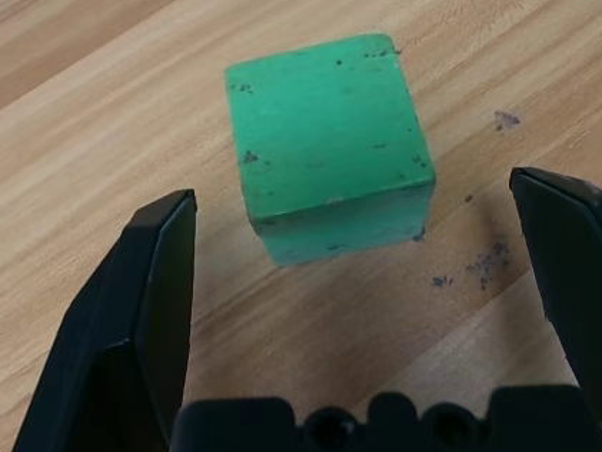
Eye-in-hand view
I'm about to grab the green block @ <329, 162>. How wide is it? I need it in cm. A rough figure will do. Say it as you would aloud. Answer: Four centimetres
Tell me how far into the scene the green block @ <329, 162> sits, measured from the camera. I need it in cm. A rough figure will do. Say it as you would aloud. Answer: Twelve centimetres
